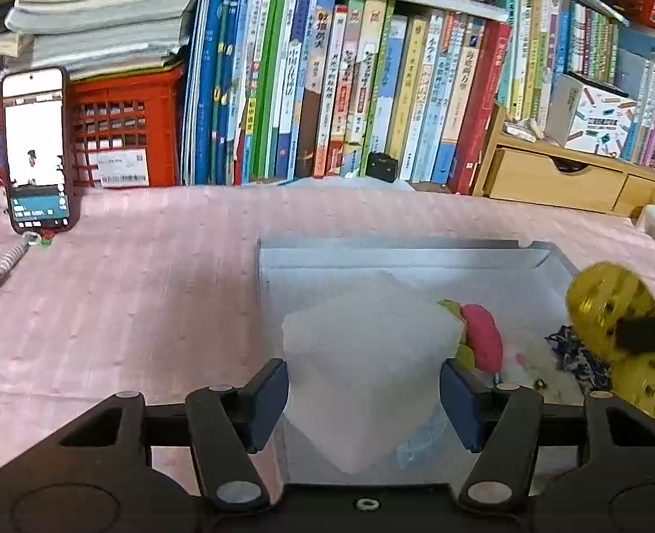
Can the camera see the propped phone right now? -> Yes
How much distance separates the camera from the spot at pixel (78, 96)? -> 0.359m
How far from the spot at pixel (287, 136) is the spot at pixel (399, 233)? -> 0.174m
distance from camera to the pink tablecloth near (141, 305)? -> 0.311m
